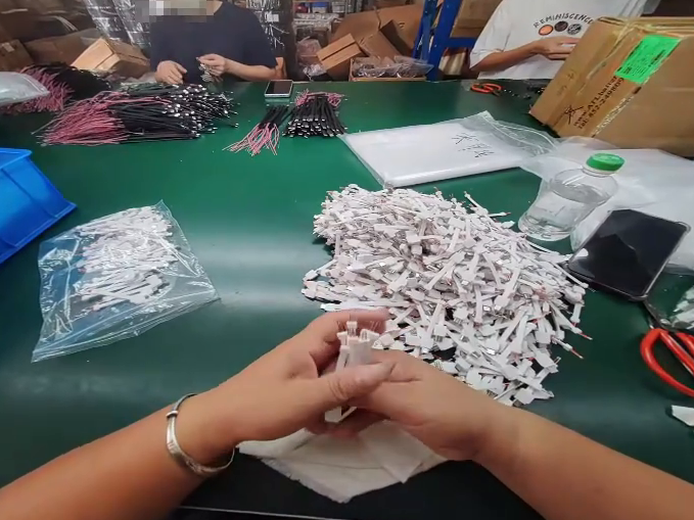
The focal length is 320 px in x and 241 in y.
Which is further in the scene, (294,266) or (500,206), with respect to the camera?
(500,206)

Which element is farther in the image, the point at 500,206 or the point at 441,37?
the point at 441,37

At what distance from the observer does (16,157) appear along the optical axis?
0.350 metres

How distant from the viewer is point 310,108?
26.84 inches

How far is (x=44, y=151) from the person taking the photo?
585 mm

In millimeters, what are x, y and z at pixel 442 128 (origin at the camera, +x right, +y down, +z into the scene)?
(208, -381, 674)

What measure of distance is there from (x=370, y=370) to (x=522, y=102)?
1065 mm

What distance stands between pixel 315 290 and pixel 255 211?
22.4 cm

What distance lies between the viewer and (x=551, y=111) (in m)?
0.712

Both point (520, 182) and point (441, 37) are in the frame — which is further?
point (441, 37)

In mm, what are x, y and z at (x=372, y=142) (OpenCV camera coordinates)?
(51, -318, 618)

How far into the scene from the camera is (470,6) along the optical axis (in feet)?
4.639

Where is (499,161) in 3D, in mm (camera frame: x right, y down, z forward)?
(278, -244, 595)

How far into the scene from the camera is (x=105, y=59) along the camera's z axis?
73.49 inches

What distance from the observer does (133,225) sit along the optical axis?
424 mm

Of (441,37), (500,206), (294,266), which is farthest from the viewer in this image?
(441,37)

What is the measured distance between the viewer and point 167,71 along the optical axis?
2.597ft

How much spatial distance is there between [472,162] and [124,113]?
76.0 cm

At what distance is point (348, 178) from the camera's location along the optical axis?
0.563 metres

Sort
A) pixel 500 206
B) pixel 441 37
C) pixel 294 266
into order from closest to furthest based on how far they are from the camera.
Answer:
pixel 294 266, pixel 500 206, pixel 441 37

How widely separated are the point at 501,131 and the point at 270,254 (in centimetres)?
62.1

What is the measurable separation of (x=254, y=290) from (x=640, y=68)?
2.434ft

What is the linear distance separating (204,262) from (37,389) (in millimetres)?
227
